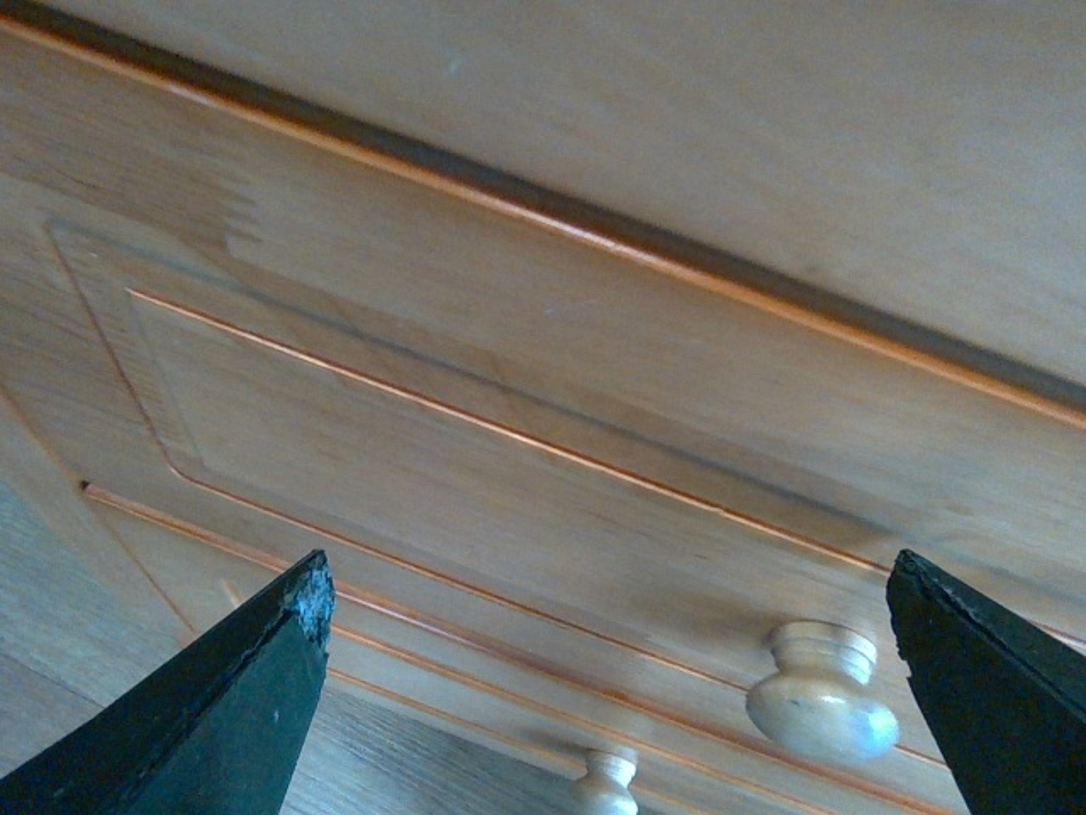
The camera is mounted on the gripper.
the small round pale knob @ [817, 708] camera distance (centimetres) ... 10.8
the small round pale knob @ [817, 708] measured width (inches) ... 0.8
